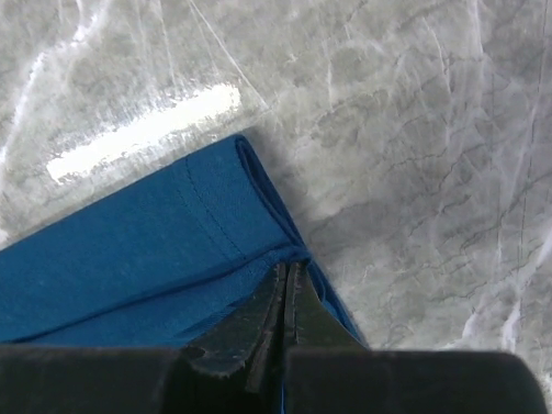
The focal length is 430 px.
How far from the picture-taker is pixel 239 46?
147mm

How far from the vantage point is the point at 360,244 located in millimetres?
162

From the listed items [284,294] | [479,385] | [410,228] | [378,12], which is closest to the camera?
[479,385]

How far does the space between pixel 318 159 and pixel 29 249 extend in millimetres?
126

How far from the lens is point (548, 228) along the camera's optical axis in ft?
0.49

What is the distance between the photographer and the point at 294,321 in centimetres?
9.3

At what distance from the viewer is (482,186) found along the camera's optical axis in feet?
0.48

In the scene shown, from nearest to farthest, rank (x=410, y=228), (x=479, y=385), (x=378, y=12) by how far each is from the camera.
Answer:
(x=479, y=385), (x=378, y=12), (x=410, y=228)

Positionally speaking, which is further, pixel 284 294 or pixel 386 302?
pixel 386 302

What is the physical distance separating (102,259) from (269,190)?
7.5cm

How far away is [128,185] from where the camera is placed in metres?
0.17

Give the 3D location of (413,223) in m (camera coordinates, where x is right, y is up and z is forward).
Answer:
(0.051, -0.006, 0.156)

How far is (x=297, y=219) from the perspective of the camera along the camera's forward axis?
163mm

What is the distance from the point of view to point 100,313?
0.19 m

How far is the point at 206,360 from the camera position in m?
0.07

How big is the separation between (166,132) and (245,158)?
1.23 inches

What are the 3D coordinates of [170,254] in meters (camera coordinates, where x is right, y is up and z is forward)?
(-0.041, -0.018, 0.170)

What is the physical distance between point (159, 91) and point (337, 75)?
2.47 inches

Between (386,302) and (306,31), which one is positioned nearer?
(306,31)

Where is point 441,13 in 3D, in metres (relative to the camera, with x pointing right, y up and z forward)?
(0.052, 0.060, 0.133)

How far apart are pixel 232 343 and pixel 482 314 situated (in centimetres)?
12.2
